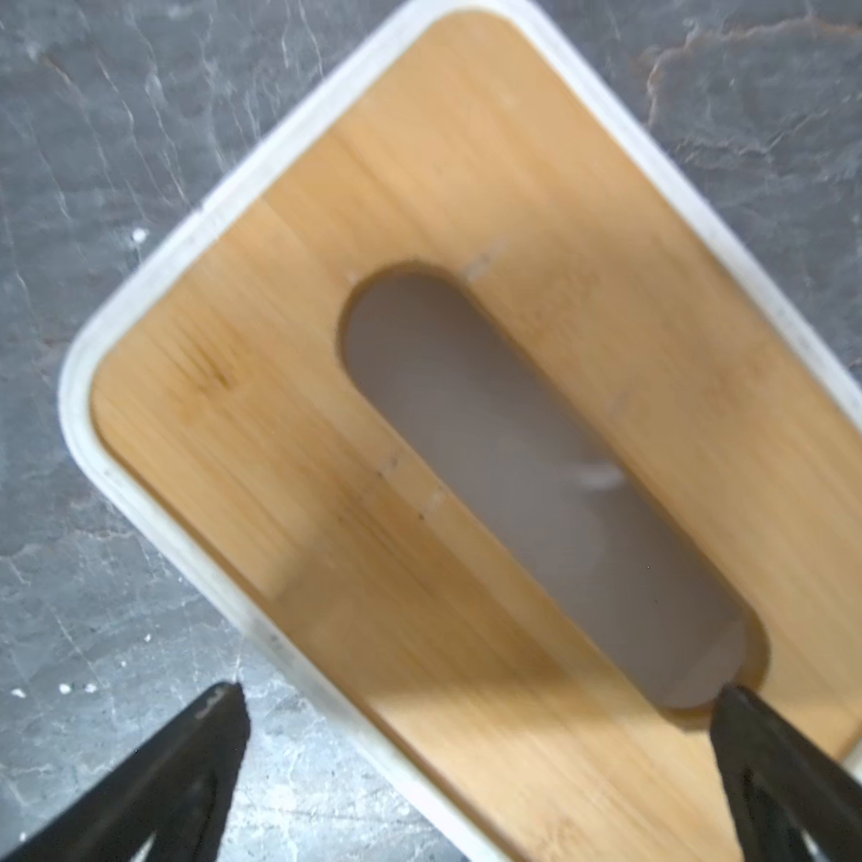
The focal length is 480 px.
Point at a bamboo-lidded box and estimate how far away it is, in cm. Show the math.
Location: (462, 408)
Edges: (316, 702), (764, 272)
Size in the image = sqrt((764 - 316)^2 + (702 - 272)^2) = 621 px
Physical size: about 20.0 cm
Distance = focal length * physical size / size in the image = 480 * 20.0 / 621 = 15.5 cm
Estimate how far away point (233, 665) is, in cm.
15.4
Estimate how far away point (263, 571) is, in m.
0.153
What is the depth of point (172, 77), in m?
0.149
